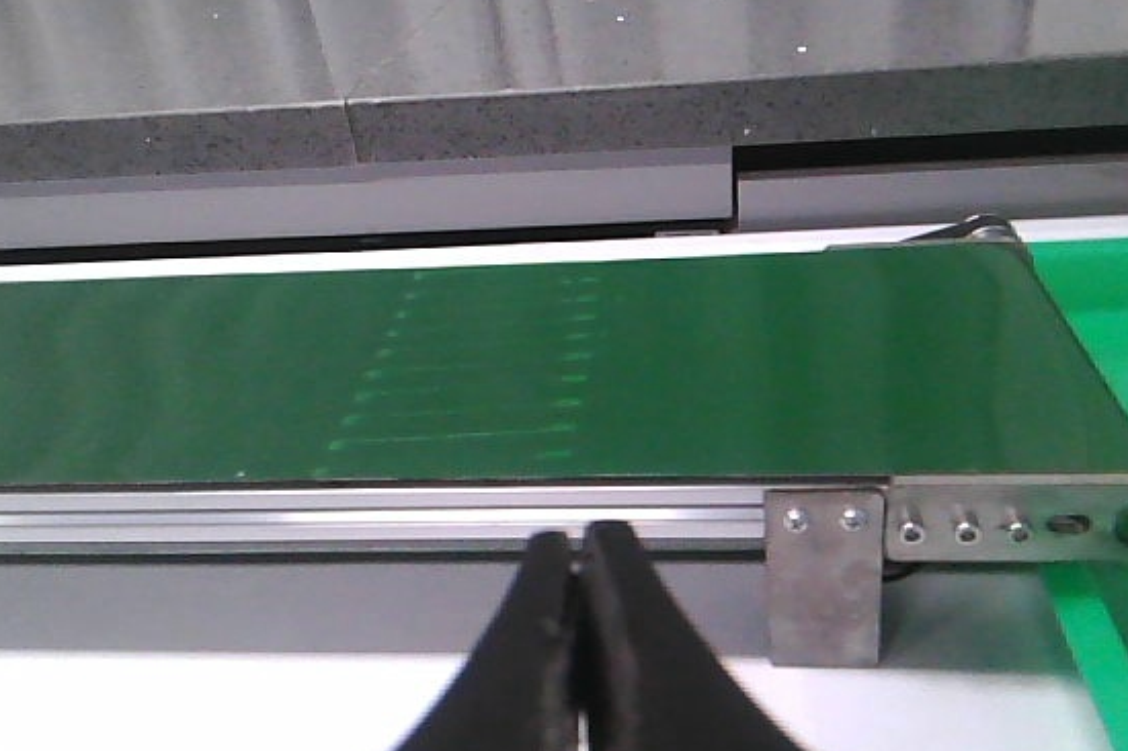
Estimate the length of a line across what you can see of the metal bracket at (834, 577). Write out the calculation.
Real size ≈ 3.2 cm
Opposite edges: (768, 577), (880, 577)
Apparent size = 880 - 768 = 112 px
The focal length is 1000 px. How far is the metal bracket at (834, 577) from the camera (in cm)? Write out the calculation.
Depth = focal length × real size / apparent size = 1000 × 3.2 / 112 = 28.6 cm
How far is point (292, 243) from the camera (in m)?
0.636
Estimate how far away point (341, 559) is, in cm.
35.9
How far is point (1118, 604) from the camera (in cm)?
31.7
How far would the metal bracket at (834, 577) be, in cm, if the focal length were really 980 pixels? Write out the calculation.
Depth = focal length × real size / apparent size = 980 × 3.2 / 112 = 28.0 cm
